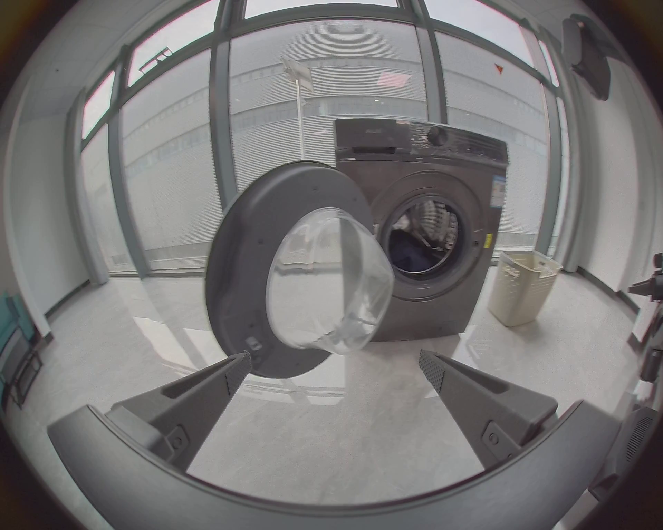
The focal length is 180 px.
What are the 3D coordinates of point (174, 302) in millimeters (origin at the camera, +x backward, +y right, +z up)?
(-1068, -1191, -294)

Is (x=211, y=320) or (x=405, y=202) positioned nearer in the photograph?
(x=211, y=320)

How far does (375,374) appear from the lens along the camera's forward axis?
0.605 m

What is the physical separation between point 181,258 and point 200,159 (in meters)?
0.963

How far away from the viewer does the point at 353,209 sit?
0.378m

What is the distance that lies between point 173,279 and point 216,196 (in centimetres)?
97.8

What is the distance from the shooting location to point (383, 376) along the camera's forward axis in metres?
0.591

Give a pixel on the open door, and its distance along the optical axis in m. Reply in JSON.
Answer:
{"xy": [290, 270], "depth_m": 0.269}

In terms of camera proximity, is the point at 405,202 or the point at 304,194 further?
the point at 405,202

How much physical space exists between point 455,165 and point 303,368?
671 mm

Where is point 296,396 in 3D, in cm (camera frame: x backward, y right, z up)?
(-54.0, -12.4, -47.3)

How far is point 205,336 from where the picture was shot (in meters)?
0.795

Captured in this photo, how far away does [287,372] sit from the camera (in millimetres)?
308

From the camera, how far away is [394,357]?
66.3 cm

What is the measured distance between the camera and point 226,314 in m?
0.204

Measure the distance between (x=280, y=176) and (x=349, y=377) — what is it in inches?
26.86

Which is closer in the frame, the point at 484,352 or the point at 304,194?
the point at 304,194

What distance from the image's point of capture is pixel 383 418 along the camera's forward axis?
17.72 inches
